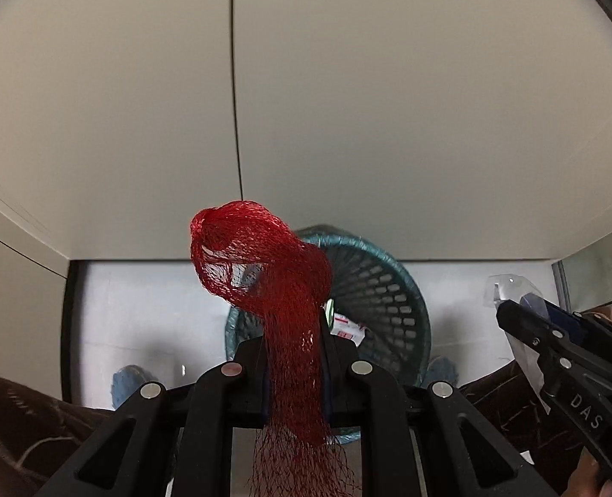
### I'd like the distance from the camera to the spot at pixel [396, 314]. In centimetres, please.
about 39.2 centimetres

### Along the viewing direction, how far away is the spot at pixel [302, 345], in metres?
about 0.093 metres

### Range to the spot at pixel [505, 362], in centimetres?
about 61.0 centimetres

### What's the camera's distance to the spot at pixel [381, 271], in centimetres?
about 38.1 centimetres

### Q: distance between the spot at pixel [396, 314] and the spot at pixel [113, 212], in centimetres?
about 44.3 centimetres

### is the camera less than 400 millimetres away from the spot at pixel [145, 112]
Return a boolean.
true

